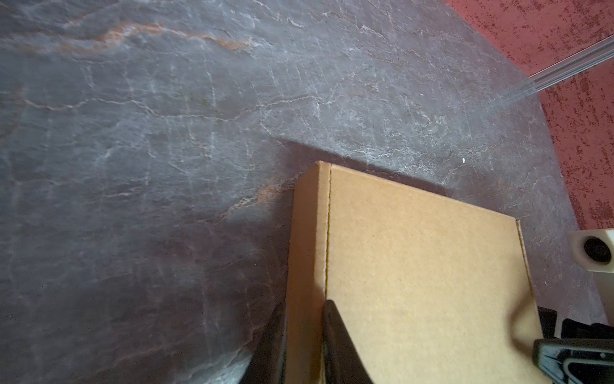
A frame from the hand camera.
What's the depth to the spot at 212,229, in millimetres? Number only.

119

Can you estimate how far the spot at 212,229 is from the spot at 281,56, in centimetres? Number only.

13.2

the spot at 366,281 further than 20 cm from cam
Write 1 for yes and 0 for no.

0

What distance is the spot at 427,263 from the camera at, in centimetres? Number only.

13.4

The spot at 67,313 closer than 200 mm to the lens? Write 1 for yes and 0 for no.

1

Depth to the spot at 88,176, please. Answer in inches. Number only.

3.9

